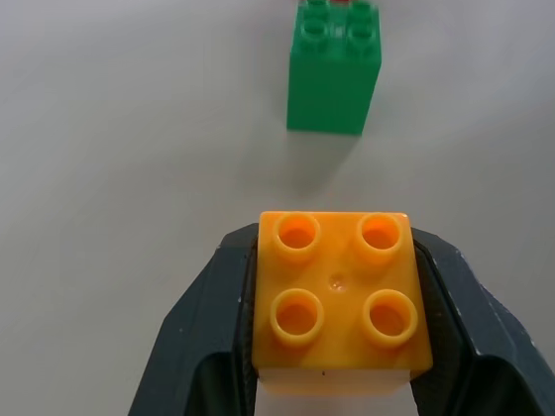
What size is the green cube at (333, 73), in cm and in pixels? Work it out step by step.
Actual span ≈ 4.7 cm
Edge pixels: (329, 132), (340, 3)
Apparent span = √((340 - 329)² + (132 - 3)²) = 129 px
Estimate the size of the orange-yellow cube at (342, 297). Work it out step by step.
Actual span ≈ 3.9 cm
Edge pixels: (342, 213), (342, 392)
Apparent span = 392 - 213 = 179 px
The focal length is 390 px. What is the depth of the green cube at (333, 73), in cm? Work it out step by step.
Distance from the camera = focal length · actual span / apparent span = 390 · 4.7 / 129 = 14.2 cm
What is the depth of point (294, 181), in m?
0.147
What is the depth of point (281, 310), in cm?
7.4
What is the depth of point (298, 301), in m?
0.074
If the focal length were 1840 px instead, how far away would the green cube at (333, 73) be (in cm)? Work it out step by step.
Distance from the camera = focal length · actual span / apparent span = 1840 · 4.7 / 129 = 67.0 cm
